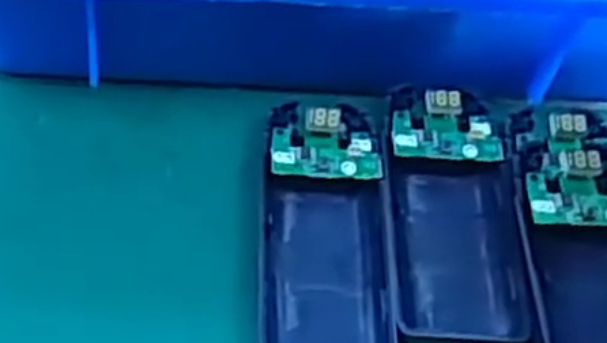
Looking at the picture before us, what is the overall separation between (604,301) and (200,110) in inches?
6.35

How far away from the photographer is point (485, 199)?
376mm

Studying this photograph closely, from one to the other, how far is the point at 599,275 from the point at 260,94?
14.0 cm

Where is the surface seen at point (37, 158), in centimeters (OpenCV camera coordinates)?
(-10.3, -0.5, 37.0)

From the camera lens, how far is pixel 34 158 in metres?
0.370

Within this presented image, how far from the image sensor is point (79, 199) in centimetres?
36.5

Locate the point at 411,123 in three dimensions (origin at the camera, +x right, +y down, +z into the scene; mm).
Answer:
(41, -19, 379)

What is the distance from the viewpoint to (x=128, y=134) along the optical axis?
0.382 m

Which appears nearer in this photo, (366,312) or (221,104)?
(366,312)

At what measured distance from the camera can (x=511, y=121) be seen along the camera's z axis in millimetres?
388

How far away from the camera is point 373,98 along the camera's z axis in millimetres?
387

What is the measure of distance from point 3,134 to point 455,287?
0.179m

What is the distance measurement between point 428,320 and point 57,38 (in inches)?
6.82

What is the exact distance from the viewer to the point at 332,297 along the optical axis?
0.347 m

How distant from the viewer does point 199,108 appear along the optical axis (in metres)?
0.388

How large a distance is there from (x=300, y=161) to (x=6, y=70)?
12.3 cm

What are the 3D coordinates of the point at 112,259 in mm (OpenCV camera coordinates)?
(-70, 32, 354)

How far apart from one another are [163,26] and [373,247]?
4.73 inches

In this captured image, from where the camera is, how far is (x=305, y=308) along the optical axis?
34.4 cm
